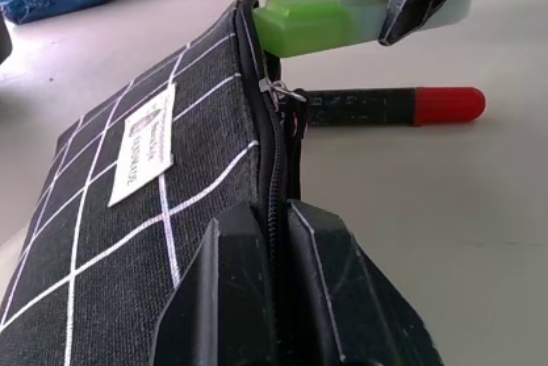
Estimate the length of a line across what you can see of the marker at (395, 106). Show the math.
True span ≈ 1.8 cm
Opposite edges: (395, 88), (395, 124)
Apparent span = 124 - 88 = 36 px
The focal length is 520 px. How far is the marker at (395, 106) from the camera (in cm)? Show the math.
Depth = focal length · true span / apparent span = 520 · 1.8 / 36 = 26.0 cm
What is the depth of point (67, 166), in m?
0.217
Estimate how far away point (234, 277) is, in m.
0.070
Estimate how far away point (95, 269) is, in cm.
14.2
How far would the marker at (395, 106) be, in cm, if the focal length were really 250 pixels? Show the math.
Depth = focal length · true span / apparent span = 250 · 1.8 / 36 = 12.5 cm
